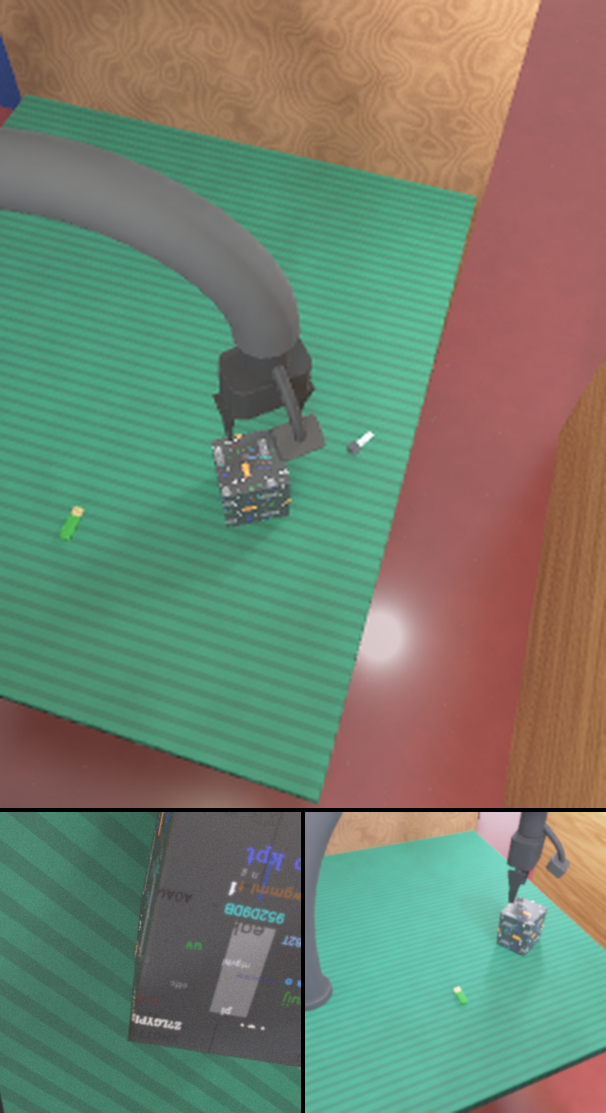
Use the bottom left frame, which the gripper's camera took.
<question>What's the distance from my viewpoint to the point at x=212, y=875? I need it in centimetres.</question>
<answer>The depth is 9.2 cm.</answer>
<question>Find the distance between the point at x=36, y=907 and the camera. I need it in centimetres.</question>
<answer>It's roughly 19.7 cm from the lens.</answer>
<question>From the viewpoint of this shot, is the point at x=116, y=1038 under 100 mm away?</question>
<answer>no</answer>
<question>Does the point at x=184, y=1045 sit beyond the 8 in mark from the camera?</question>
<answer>no</answer>
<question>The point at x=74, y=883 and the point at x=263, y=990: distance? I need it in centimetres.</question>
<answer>Straight line: 11.2 cm.</answer>
